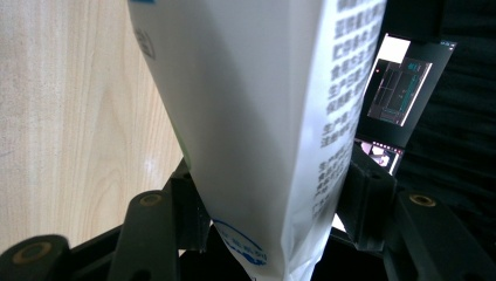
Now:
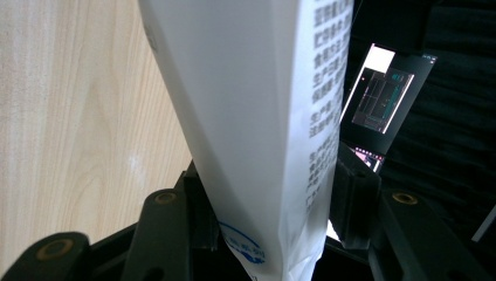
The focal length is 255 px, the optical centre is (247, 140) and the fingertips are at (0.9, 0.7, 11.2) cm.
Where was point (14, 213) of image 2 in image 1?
[37, 221]
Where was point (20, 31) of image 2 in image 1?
[33, 40]
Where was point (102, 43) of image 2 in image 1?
[113, 48]
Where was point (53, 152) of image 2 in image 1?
[71, 159]
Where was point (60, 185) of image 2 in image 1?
[79, 191]
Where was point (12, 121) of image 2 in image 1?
[30, 130]
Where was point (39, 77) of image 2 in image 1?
[54, 85]
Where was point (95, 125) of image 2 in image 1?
[110, 131]
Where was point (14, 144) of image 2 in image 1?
[33, 153]
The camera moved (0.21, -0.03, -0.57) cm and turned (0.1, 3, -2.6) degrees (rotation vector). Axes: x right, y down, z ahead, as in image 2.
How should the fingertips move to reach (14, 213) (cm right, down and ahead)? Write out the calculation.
Match in image 1: (37, 221)
Lens distortion: small
Corrected for the turn = (37, 221) rotated by (-0.1, -3, 2.6) degrees = (10, 215)
Shift in x = 10 - 14 = -4 px, too small to triangulate
Estimated depth ≈ 17.7 cm
Right of the camera = (x - centre x) × depth / focal length = (14 - 247) × 17.7 / 255 = -16.2 cm
Down from the camera = (y - centre y) × depth / focal length = (213 - 140) × 17.7 / 255 = 5.1 cm
Offset = (right, down, depth) - fingertips = (-16.2, 5.1, 17.7) - (0.9, 0.7, 11.2) = (-17.1, 4.4, 6.5) cm
If I closed now, would that point be between the fingertips? no
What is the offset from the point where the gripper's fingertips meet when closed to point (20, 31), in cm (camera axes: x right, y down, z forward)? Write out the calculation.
Match in image 1: (33, 40)
Lens distortion: small
Corrected for the turn = (33, 40) rotated by (-0.1, -3, 2.6) degrees = (14, 25)
Shift in x = 14 - 20 = -6 px, too small to triangulate
Estimated depth ≈ 14.0 cm
Right of the camera = (x - centre x) × depth / focal length = (20 - 247) × 14.0 / 255 = -12.5 cm
Down from the camera = (y - centre y) × depth / focal length = (31 - 140) × 14.0 / 255 = -6.0 cm
Offset = (right, down, depth) - fingertips = (-12.5, -6.0, 14.0) - (0.9, 0.7, 11.2) = (-13.4, -6.7, 2.8) cm
If I closed now, would that point be between the fingertips? no
